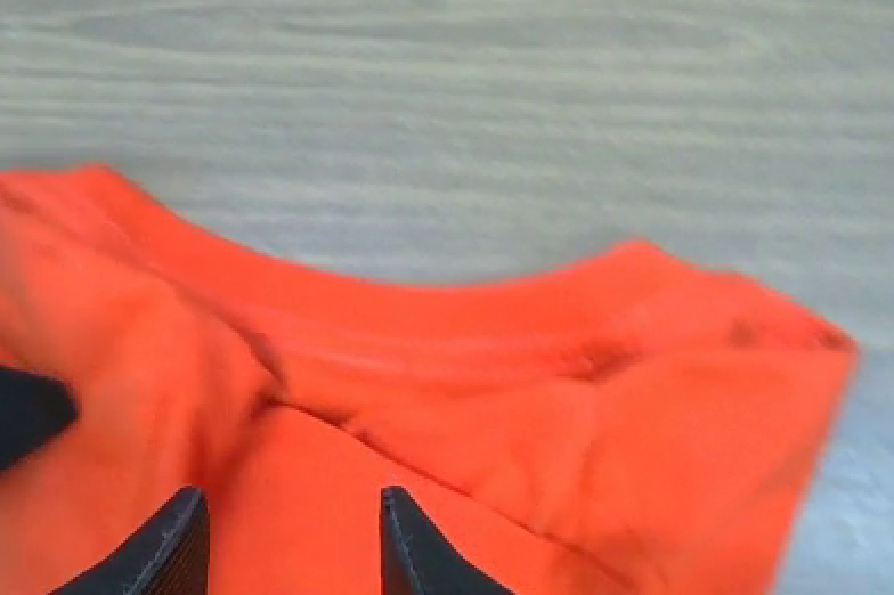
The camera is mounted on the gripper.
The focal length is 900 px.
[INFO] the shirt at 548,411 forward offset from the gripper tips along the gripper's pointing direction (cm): 7
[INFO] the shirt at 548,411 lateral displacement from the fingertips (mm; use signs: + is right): +65
